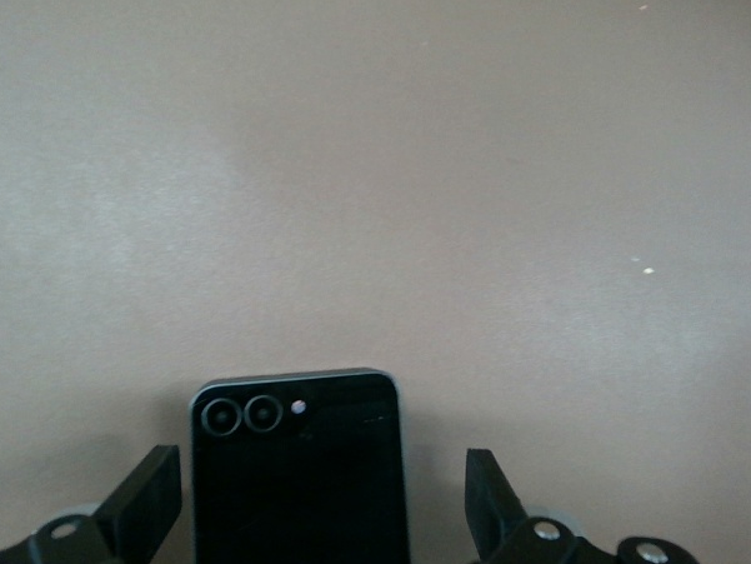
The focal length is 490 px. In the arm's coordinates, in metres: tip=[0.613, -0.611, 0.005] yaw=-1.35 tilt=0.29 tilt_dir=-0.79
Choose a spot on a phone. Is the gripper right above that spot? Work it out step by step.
Phone: pixel (299, 469)
Spot straight below the gripper: (324, 458)
Gap right in the picture ≈ -0.010 m
Gap up in the picture ≈ 0.000 m
Picture right, in the arm's axes = (cos(yaw), sin(yaw)) = (cos(-1.35), sin(-1.35)) = (0.219, -0.976)
Picture up, in the arm's axes = (-sin(yaw), cos(yaw)) = (0.976, 0.219)
Move = gap right × picture right + gap up × picture up = -0.010 × (0.219, -0.976) + 0.000 × (0.976, 0.219) = (-0.002, 0.010) m
Target = tip + move = (0.613, -0.611) + (-0.002, 0.010) = (0.611, -0.601) m
Length of the move = √((-0.002)² + 0.010²) = 0.010 m
Lined up (within 0.02 m)? 0.010 < 0.02, so yes
